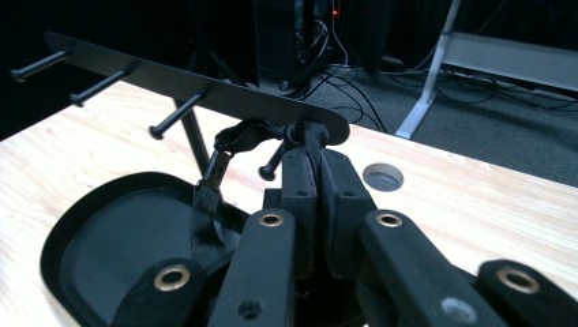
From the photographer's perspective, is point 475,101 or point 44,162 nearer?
point 44,162

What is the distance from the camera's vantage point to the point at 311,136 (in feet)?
0.43

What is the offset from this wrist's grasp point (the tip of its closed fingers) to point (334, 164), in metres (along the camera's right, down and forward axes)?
(0.006, -0.008, -0.014)

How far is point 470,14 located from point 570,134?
721 mm

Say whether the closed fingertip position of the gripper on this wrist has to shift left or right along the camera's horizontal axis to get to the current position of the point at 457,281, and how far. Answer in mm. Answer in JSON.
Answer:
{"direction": "right", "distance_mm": 22}

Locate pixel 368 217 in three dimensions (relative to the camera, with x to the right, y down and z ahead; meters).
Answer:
(0.020, 0.013, 0.074)

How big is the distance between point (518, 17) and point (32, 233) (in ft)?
6.00

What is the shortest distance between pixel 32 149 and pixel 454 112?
1.65 m

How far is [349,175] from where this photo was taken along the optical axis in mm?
90

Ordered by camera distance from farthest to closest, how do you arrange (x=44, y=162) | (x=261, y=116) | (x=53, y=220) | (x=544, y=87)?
(x=544, y=87) > (x=44, y=162) > (x=53, y=220) > (x=261, y=116)

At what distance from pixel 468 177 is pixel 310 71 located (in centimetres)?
146.7

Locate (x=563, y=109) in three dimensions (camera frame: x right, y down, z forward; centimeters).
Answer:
(139.0, -27.6, 148.1)

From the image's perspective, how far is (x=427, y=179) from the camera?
0.36 meters

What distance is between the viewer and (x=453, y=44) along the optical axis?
132.4 centimetres

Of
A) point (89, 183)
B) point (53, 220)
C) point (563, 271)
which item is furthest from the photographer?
point (89, 183)

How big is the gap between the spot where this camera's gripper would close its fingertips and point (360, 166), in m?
0.28

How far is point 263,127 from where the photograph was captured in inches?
6.58

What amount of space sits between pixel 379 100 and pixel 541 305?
1.69m

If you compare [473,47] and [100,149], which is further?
[473,47]

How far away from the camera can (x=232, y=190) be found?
1.198 feet

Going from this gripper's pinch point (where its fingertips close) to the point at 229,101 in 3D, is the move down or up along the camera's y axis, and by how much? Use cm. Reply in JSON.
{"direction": "up", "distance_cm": 4.5}

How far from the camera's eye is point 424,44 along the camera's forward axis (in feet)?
5.48

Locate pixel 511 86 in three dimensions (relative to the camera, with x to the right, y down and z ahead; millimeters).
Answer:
(1237, -430, 1619)

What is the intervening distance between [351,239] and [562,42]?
177.7 cm

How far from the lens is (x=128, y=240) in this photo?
31.9 cm

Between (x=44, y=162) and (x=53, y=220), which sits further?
(x=44, y=162)

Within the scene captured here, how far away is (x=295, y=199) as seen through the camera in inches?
3.17
